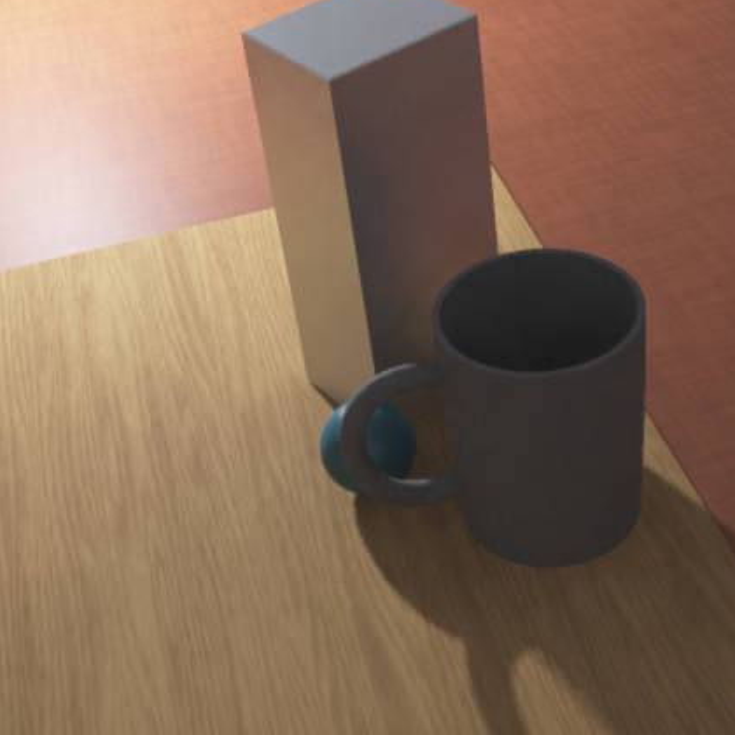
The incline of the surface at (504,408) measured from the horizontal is 89°.
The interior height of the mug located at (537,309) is 0.09 metres.
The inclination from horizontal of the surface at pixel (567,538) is 87°.
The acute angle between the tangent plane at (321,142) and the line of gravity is 0°.
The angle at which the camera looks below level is 38°.
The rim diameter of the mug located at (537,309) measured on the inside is 0.07 metres.
